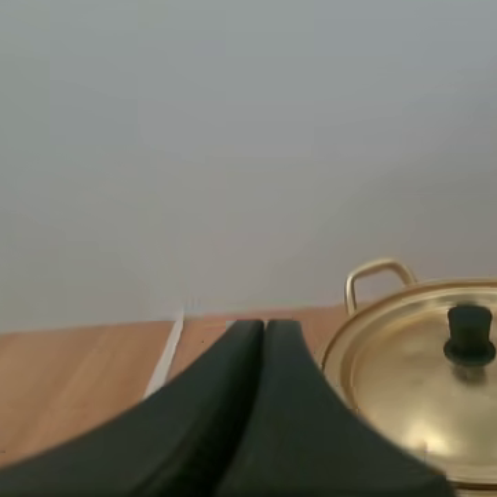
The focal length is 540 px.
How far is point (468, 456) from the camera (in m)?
0.235
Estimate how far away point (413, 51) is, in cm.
43.0
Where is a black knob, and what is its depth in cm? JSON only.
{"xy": [468, 347], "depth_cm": 28.2}
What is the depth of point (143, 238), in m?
0.488
